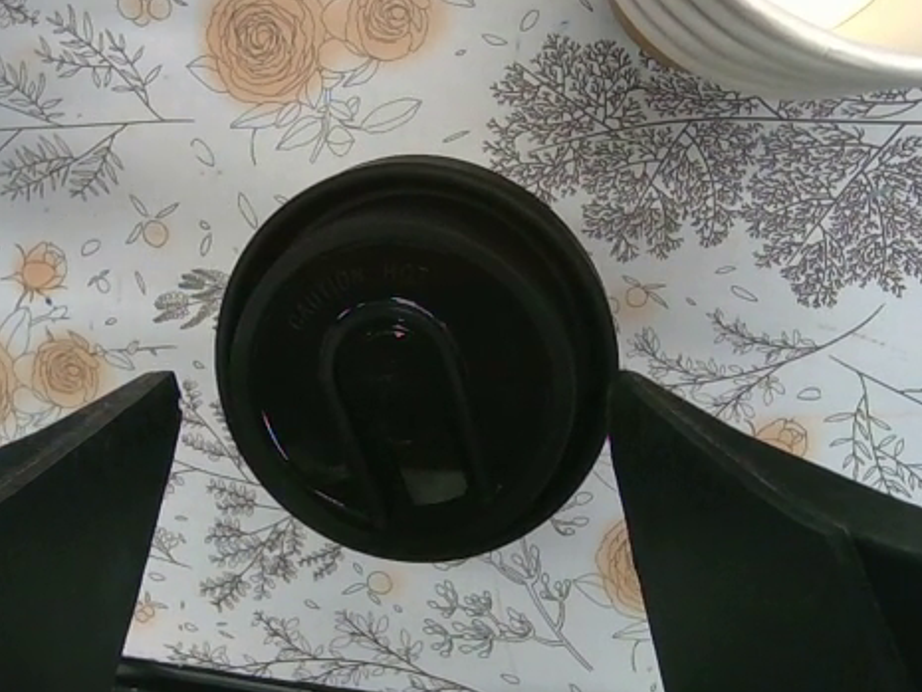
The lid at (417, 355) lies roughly 0.4 inches from the fingertips.
